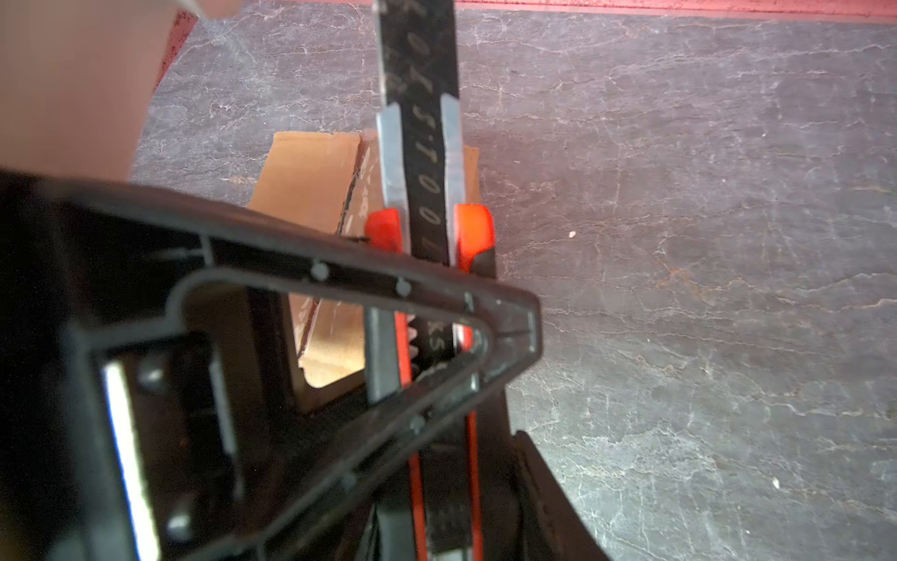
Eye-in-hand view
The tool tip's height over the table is 20.6 centimetres.
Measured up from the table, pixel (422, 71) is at 25.9 centimetres.
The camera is 30.9 centimetres above the table.
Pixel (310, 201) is 16.5 centimetres above the table.
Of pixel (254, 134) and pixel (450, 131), pixel (254, 134) is lower.
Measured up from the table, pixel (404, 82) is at 25.9 centimetres.
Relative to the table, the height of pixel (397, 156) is 25.3 centimetres.
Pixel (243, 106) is 0.0 centimetres above the table.
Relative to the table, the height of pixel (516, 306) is 24.0 centimetres.
